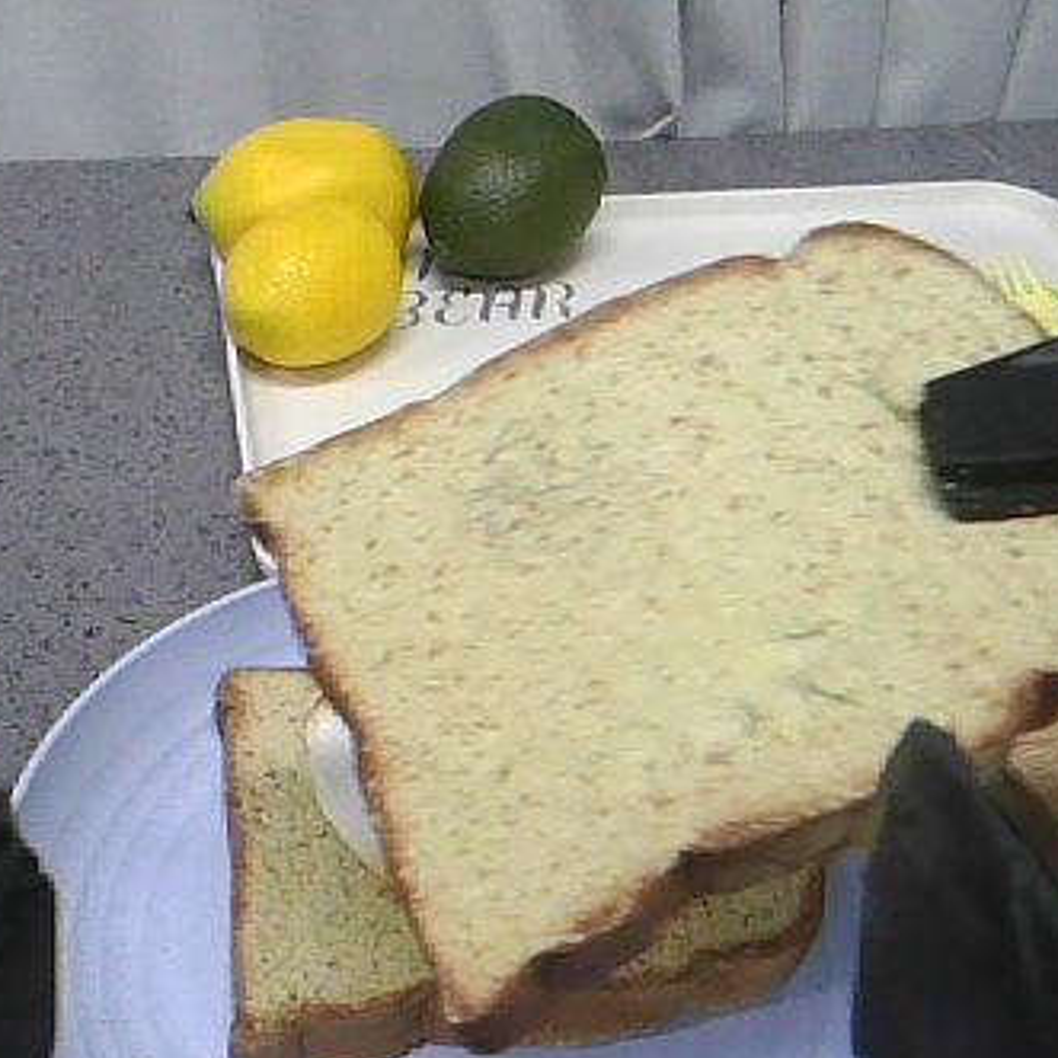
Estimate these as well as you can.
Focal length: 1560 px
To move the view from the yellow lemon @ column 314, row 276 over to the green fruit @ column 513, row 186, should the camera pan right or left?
right
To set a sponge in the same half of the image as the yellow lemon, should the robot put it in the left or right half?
left
